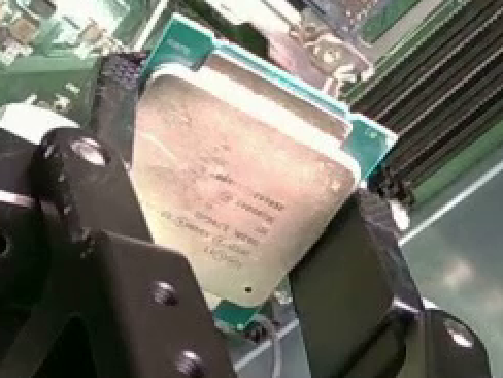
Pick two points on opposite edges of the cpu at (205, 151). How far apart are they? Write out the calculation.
True span: about 4.3 cm
Edge pixels: (137, 100), (318, 236)
Span in the image = sqrt((318 - 137)^2 + (236 - 100)^2) = 226 px
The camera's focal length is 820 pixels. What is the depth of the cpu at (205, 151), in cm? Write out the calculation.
Depth = focal length * true span / span in the image = 820 * 4.3 / 226 = 15.6 cm
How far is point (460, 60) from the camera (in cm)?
24.7
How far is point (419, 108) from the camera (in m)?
0.255
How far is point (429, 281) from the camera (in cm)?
26.0
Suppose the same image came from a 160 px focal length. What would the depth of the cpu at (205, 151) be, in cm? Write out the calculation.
Depth = focal length * true span / span in the image = 160 * 4.3 / 226 = 3.0 cm
